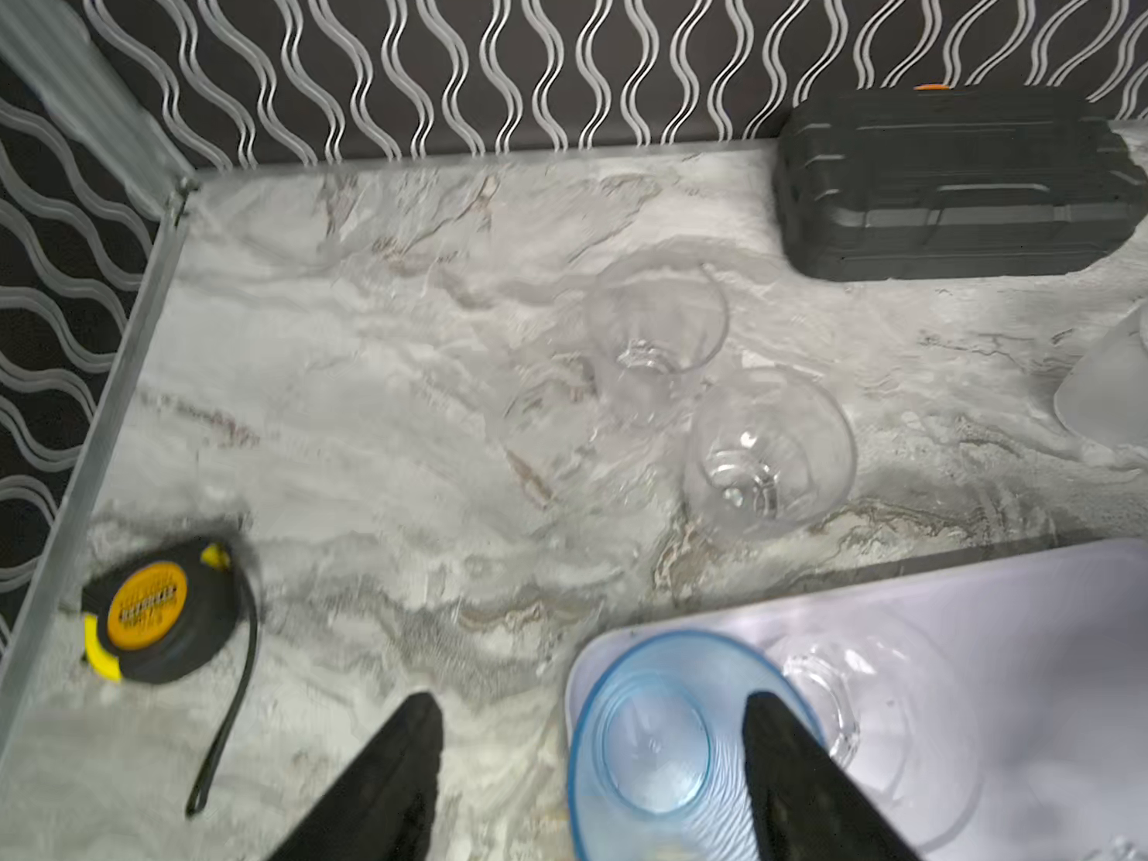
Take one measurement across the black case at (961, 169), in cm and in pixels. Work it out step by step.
Physical size ≈ 14.1 cm
Edges: (959, 89), (965, 276)
Size in pixels = √((965 − 959)² + (276 − 89)²) = 187 px
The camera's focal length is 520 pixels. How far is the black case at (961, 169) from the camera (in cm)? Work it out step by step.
Distance from the camera = focal length × physical size ÷ size in pixels = 520 × 14.1 ÷ 187 = 39.2 cm
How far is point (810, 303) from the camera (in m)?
0.411
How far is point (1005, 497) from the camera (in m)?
0.343
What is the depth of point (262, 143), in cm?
48.8
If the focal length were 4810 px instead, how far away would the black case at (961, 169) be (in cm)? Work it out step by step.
Distance from the camera = focal length × physical size ÷ size in pixels = 4810 × 14.1 ÷ 187 = 362.7 cm
